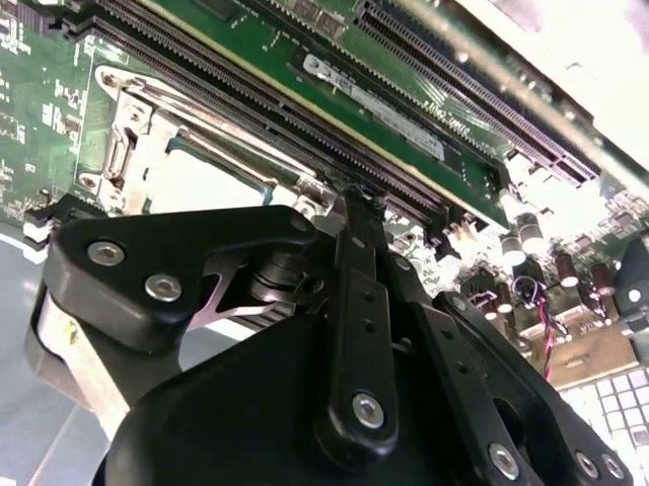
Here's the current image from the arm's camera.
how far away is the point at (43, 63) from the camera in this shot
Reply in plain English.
Roughly 13.6 cm from the viewpoint.
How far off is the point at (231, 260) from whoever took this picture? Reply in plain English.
Estimated at 9.6 cm.
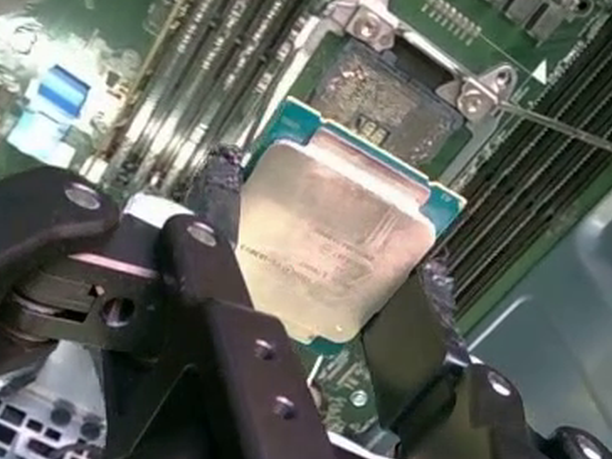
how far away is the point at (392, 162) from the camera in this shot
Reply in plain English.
Roughly 14.6 cm from the viewpoint.
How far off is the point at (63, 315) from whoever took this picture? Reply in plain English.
Estimated at 9.9 cm.
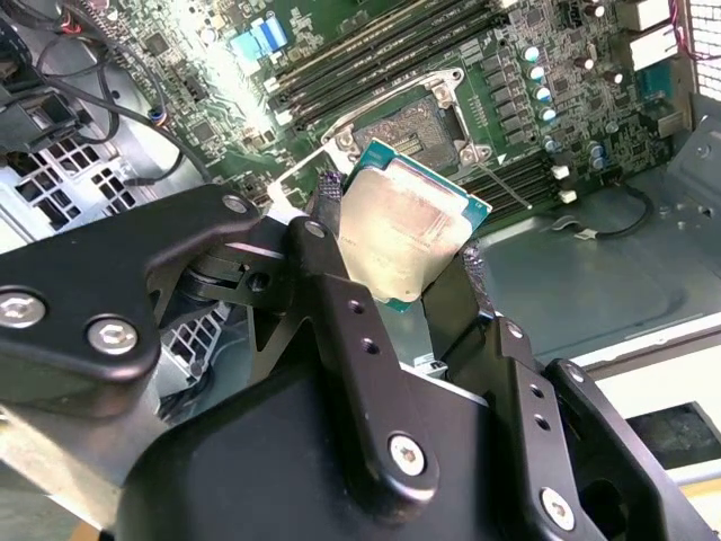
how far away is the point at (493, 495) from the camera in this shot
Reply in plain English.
Roughly 7.2 cm from the viewpoint.
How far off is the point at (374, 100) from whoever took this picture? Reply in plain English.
Estimated at 29.2 cm.
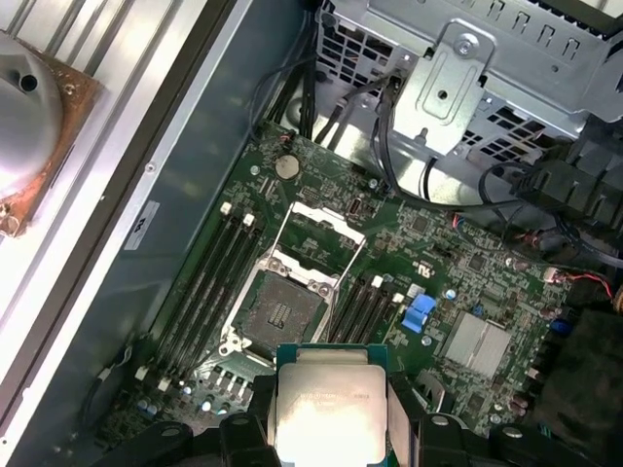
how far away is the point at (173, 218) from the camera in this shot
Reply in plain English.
Roughly 25.2 cm from the viewpoint.
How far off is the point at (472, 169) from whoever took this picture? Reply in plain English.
Estimated at 34.8 cm.
